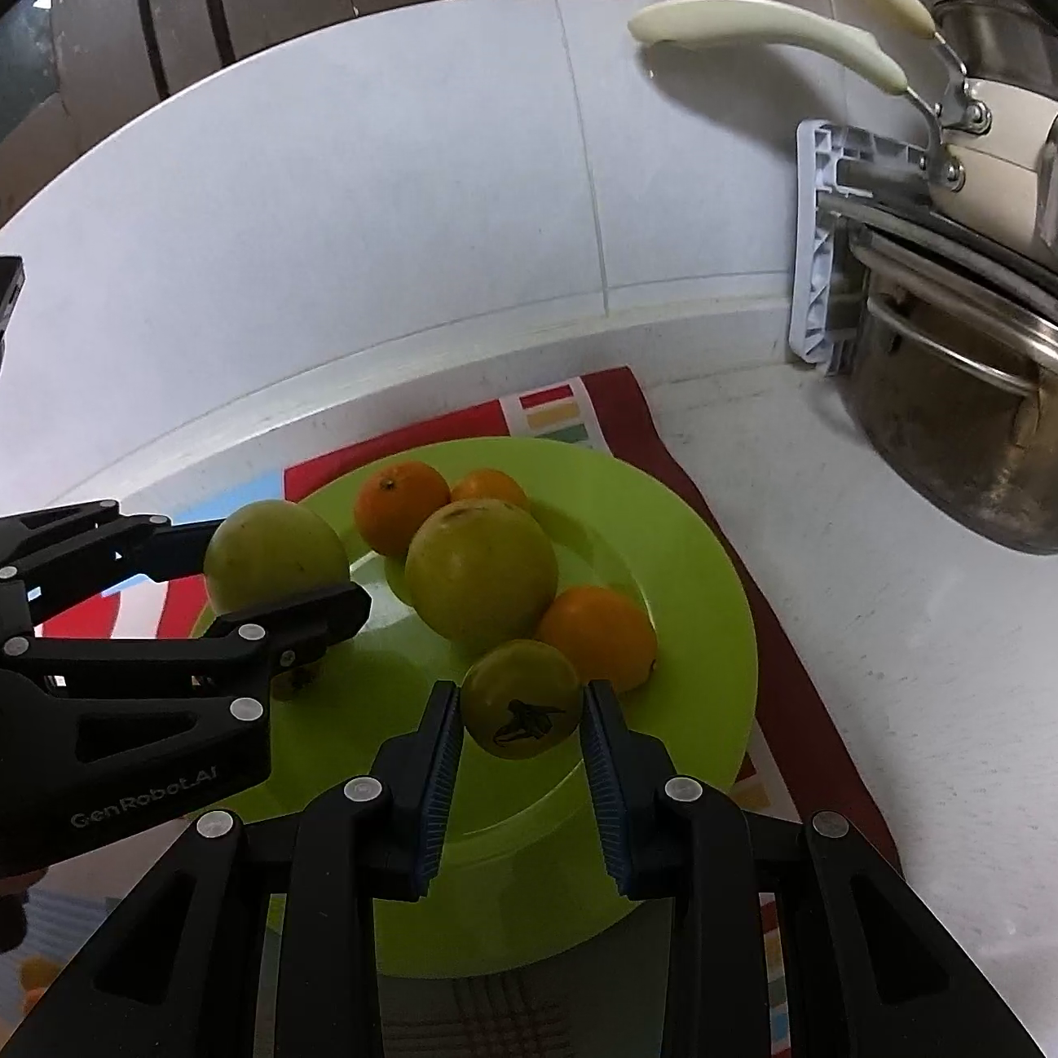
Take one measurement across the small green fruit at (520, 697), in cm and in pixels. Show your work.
True size ≈ 2.7 cm
Edges: (494, 649), (548, 750)
Size in the image = √((548 − 494)² + (750 − 649)²) = 115 px
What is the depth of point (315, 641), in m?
0.129
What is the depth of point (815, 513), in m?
0.200
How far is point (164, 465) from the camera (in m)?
0.249
